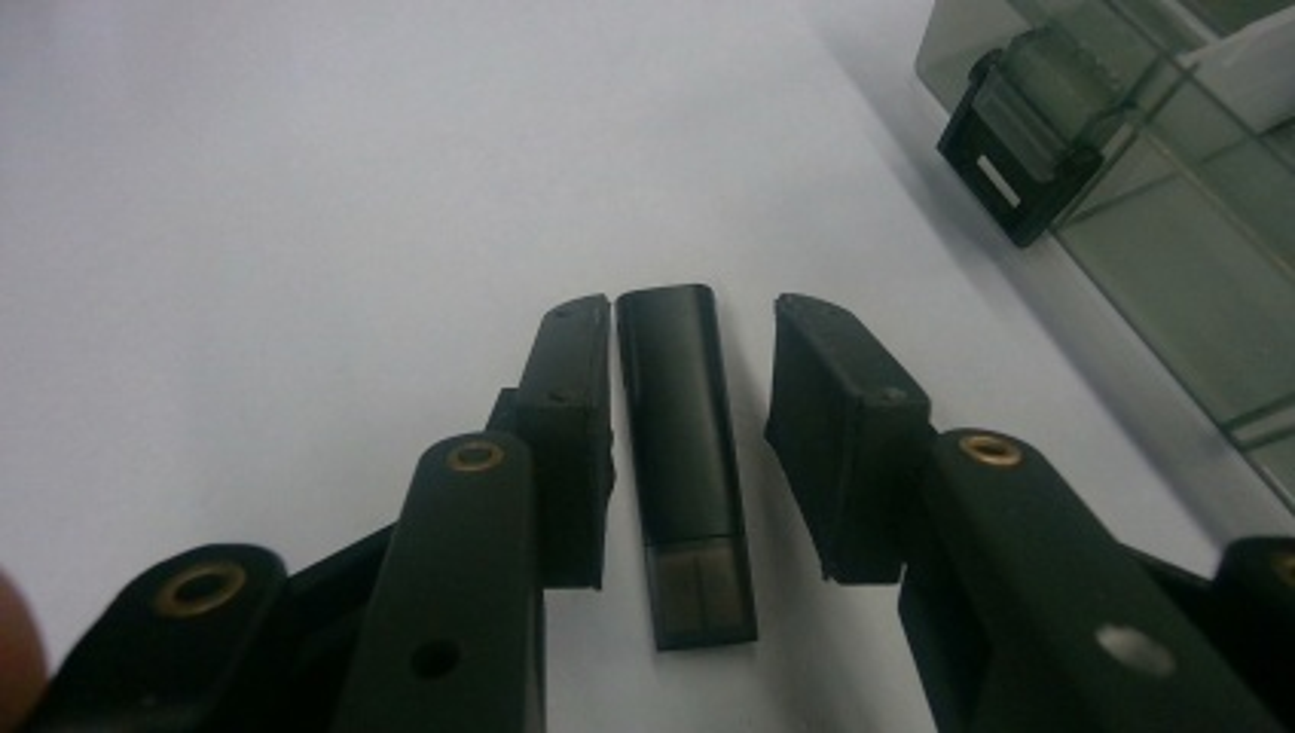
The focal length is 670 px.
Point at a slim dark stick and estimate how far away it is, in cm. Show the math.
Position in the image: (688, 459)
Edge pixels: (662, 287), (707, 644)
Apparent size = √((707 − 662)² + (644 − 287)²) = 360 px
True size ≈ 5.7 cm
Distance = focal length × true size ÷ apparent size = 670 × 5.7 ÷ 360 = 10.6 cm
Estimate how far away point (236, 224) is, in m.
0.144
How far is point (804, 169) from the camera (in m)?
0.139
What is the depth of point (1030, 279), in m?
0.126
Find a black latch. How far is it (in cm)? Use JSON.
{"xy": [1018, 145], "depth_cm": 11.3}
